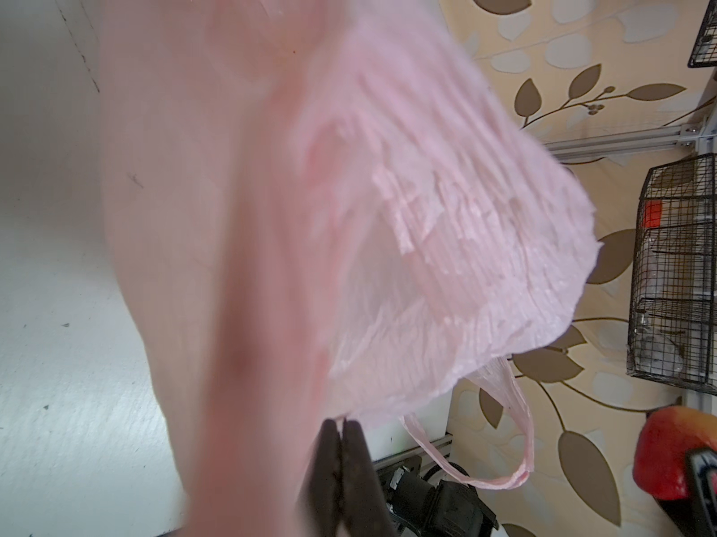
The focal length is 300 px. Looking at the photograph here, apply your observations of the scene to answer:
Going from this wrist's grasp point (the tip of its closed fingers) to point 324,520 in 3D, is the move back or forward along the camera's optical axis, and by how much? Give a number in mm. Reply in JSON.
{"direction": "back", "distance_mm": 34}

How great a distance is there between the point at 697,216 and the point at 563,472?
0.533 metres

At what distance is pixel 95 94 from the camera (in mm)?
167

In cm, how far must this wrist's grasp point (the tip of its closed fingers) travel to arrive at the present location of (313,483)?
2.7

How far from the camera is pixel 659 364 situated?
0.546 m

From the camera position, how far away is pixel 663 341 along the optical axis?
0.557 metres

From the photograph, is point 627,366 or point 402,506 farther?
point 627,366

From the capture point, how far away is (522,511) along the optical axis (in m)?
0.663

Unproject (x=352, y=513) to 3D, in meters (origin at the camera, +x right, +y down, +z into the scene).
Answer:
(-0.001, 0.047, 0.061)

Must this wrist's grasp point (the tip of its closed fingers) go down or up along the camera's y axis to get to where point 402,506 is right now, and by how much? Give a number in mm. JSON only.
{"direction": "down", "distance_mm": 292}

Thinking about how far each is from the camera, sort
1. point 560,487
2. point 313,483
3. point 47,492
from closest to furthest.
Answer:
1. point 313,483
2. point 47,492
3. point 560,487

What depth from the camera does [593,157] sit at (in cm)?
76.7

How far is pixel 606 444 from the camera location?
2.038 ft

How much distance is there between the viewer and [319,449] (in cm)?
7.8

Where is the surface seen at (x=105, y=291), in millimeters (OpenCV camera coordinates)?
(-159, 13, 178)

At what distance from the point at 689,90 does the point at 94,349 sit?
0.953m

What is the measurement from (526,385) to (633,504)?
23.9 centimetres

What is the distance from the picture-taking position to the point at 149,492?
0.685 ft

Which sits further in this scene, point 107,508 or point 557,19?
point 557,19

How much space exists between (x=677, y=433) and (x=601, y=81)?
645mm

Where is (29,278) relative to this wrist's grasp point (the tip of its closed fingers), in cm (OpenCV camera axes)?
(-17.2, -4.6, 5.8)

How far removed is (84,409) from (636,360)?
774 mm

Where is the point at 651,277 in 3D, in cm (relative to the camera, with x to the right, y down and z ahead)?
(53.9, 1.5, 57.8)

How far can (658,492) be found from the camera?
0.754 ft

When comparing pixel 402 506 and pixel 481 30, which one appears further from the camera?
pixel 481 30

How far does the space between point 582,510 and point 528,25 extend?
0.866 metres

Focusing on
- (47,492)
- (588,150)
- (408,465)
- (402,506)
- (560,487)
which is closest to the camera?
(47,492)
